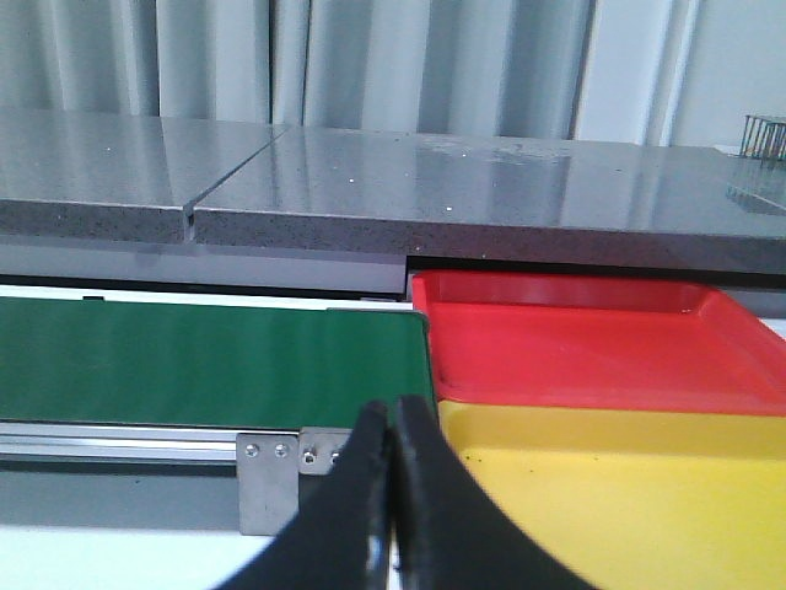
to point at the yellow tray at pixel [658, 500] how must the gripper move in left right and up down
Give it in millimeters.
Jog 164 mm right and 192 mm down.
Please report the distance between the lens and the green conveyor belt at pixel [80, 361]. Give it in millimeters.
Approximately 379 mm.
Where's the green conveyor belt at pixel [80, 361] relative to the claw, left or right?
Looks like left.
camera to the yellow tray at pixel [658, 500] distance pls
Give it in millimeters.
The yellow tray at pixel [658, 500] sits about 382 mm away.
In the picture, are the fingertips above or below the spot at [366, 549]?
In the picture, the fingertips are above the spot at [366, 549].
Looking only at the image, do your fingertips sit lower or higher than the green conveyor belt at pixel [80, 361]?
The fingertips are lower in the image.
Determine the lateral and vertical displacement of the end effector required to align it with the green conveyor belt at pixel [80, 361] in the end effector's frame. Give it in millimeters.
The sideways and vertical offset from the gripper's axis to the green conveyor belt at pixel [80, 361] is 196 mm left and 109 mm down.
